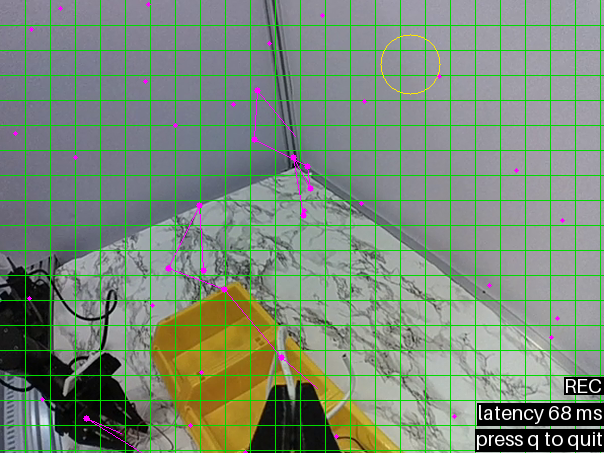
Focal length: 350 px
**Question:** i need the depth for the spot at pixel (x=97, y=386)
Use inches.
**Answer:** 13.1 inches

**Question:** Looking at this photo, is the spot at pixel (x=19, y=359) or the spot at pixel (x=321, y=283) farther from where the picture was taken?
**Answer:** the spot at pixel (x=321, y=283)

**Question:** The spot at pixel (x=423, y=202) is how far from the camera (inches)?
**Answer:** 24.5 inches

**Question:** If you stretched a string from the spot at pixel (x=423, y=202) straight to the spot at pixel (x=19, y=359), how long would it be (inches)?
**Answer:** 26.2 inches

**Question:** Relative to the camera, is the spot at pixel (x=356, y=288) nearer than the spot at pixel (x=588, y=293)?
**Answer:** nope

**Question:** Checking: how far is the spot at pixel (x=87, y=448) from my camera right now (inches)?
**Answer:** 14.6 inches

